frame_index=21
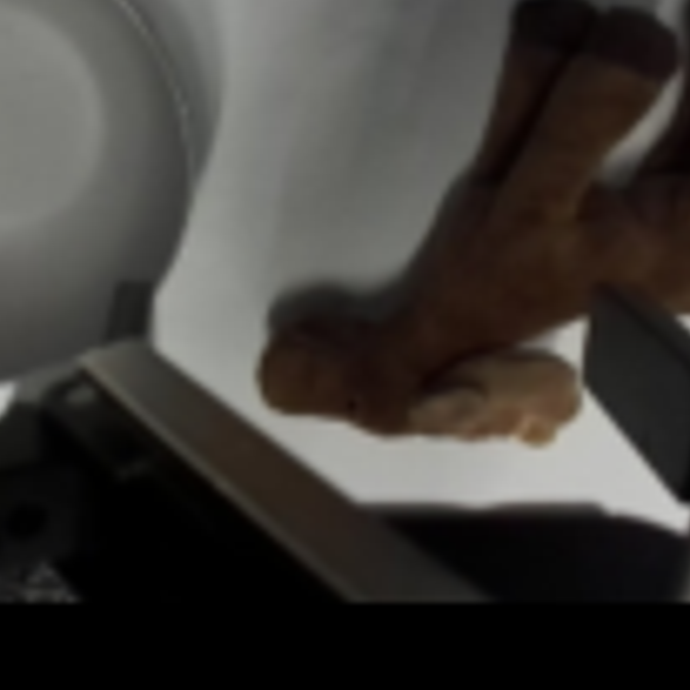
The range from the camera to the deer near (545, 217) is 0.286 m.
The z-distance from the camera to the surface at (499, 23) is 0.299 m.
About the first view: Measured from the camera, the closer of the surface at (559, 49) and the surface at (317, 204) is the surface at (559, 49).
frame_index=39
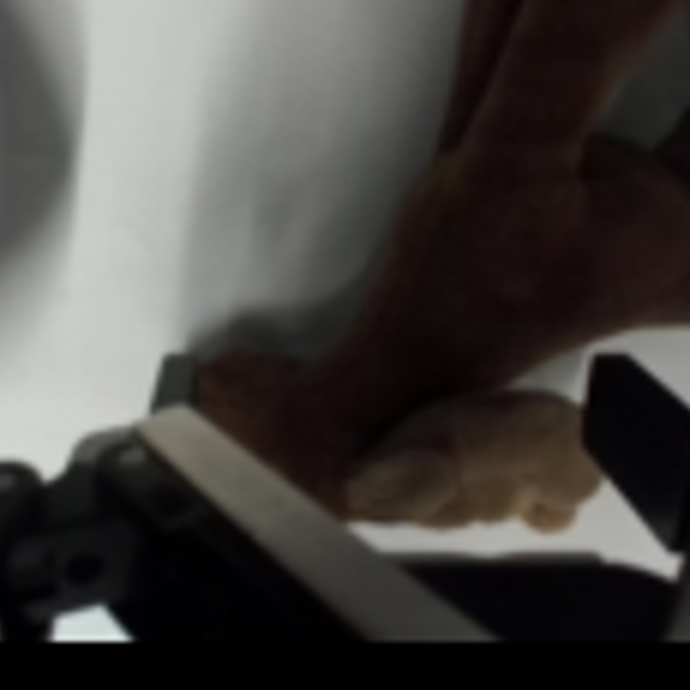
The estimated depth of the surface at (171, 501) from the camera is 0.098 m.
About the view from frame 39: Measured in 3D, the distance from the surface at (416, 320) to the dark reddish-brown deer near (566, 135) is 0.052 m.
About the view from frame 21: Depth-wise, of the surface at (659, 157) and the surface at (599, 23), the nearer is the surface at (599, 23).
